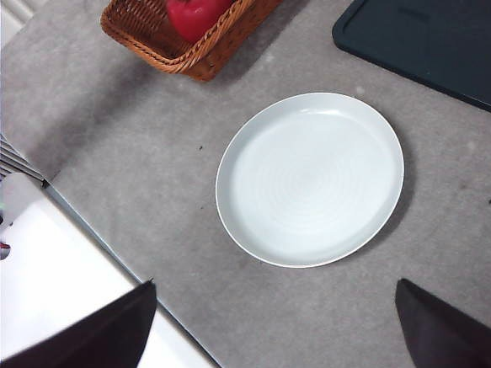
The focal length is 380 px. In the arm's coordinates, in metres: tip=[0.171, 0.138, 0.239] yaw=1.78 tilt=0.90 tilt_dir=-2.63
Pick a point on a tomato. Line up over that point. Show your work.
Tomato: pixel (195, 15)
Where the gripper would land: (368, 355)
Error right in the image ≈ -0.151 m
Error up in the image ≈ 0.364 m
Image right, in the arm's axes = (cos(yaw), sin(yaw)) = (cos(1.78), sin(1.78)) = (-0.208, 0.978)
Image up, in the arm's axes = (-sin(yaw), cos(yaw)) = (-0.978, -0.208)
Move = error right * image right + error up * image up = -0.151 * (-0.208, 0.978) + 0.364 * (-0.978, -0.208) = (-0.325, -0.223) m
New position = tip + move = (0.171, 0.138) + (-0.325, -0.223) = (-0.154, -0.085) m
Distance to move = sqrt((-0.325)^2 + (-0.223)^2) = 0.394 m
Lined up to begin with (within 0.02 m)? 0.394 >= 0.02, so no
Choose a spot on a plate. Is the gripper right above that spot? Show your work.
Plate: pixel (227, 152)
Where the gripper would land: (368, 355)
Error right in the image ≈ -0.123 m
Error up in the image ≈ 0.201 m
Image right, in the arm's axes = (cos(yaw), sin(yaw)) = (cos(1.78), sin(1.78)) = (-0.208, 0.978)
Image up, in the arm's axes = (-sin(yaw), cos(yaw)) = (-0.978, -0.208)
Move = error right * image right + error up * image up = -0.123 * (-0.208, 0.978) + 0.201 * (-0.978, -0.208) = (-0.171, -0.162) m
New position = tip + move = (0.171, 0.138) + (-0.171, -0.162) = (0.000, -0.024) m
Distance to move = sqrt((-0.171)^2 + (-0.162)^2) = 0.236 m
Lined up (within 0.02 m)? 0.236 >= 0.02, so no
